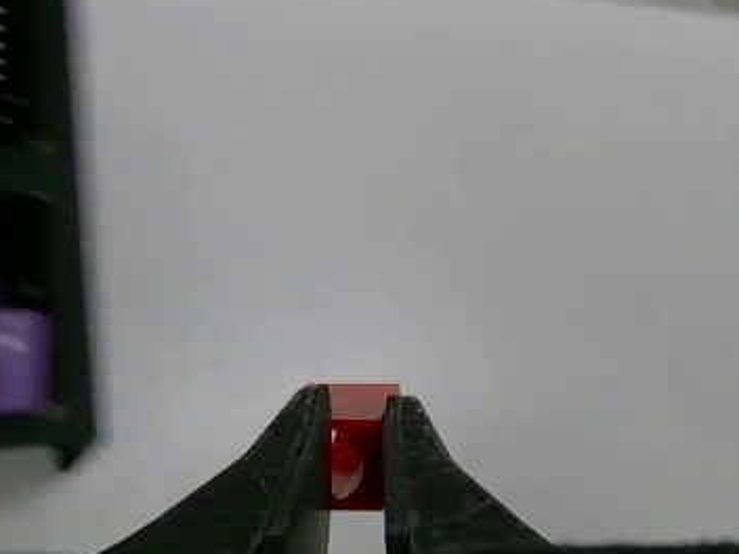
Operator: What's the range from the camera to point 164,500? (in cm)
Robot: 39.1 cm or so.
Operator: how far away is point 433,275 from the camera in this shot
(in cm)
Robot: 48.9 cm or so.
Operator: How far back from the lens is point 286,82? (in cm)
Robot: About 48.8 cm from the camera.
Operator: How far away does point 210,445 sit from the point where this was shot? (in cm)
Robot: It's roughly 40.7 cm from the lens.
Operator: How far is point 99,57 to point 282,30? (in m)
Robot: About 0.110 m, straight-line.
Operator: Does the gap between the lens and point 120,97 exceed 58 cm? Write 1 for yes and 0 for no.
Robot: 0
